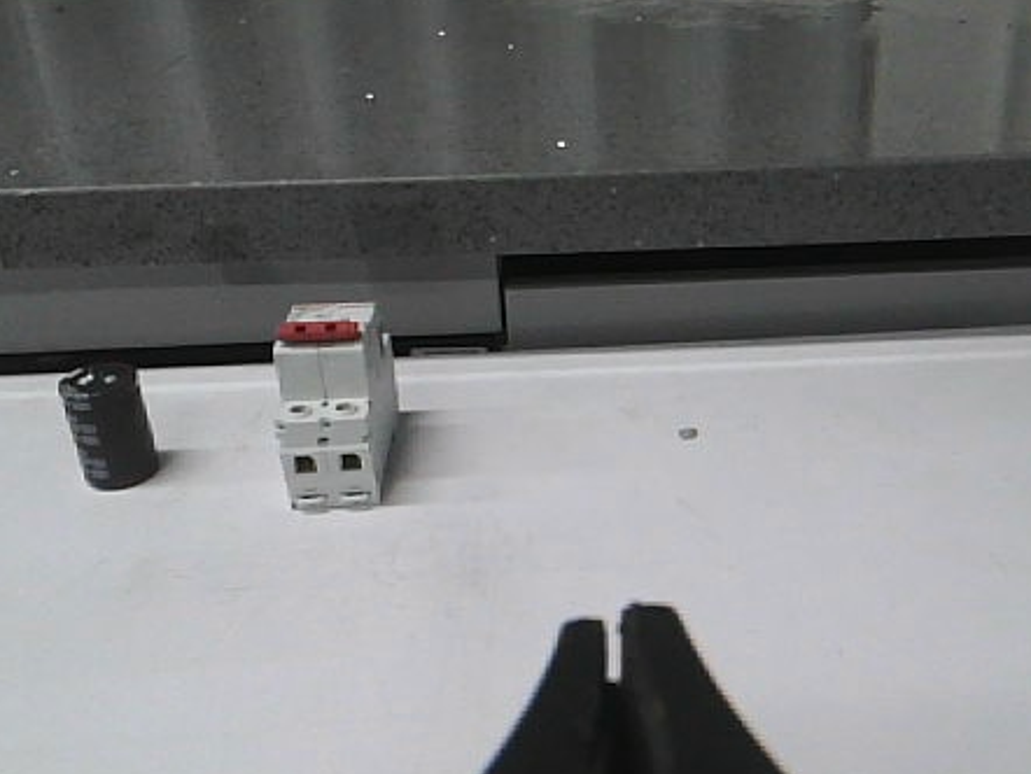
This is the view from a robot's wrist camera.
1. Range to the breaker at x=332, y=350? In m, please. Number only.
0.448
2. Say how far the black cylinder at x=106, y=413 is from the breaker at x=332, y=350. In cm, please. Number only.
9.9
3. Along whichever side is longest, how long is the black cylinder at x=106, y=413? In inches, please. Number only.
2.1
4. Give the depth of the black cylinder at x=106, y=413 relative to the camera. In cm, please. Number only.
46.5
